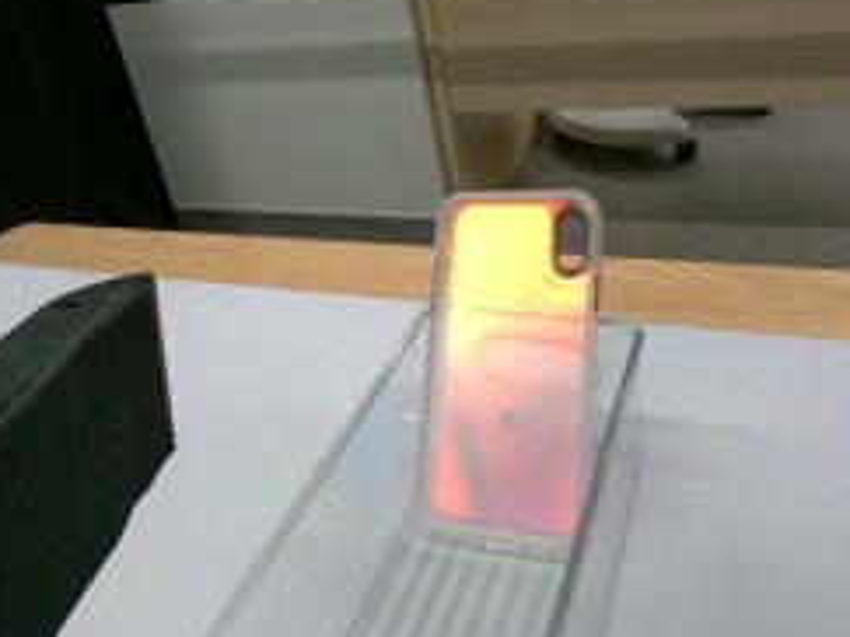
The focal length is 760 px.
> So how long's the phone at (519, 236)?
5.9 inches
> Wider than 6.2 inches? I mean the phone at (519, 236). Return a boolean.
false
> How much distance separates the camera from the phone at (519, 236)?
13.1 inches
